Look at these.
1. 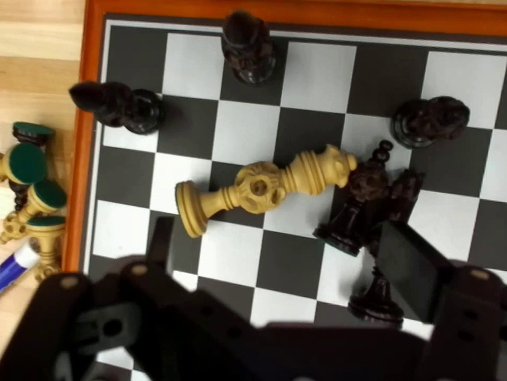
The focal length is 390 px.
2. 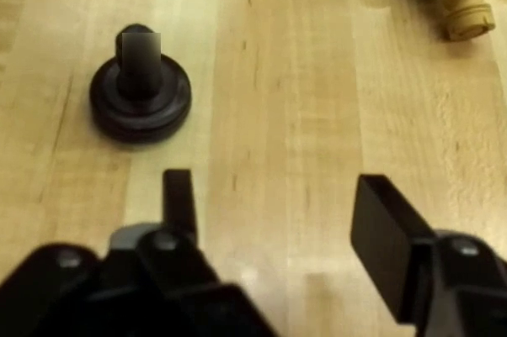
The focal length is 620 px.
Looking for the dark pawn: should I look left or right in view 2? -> left
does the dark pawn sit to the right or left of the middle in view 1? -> right
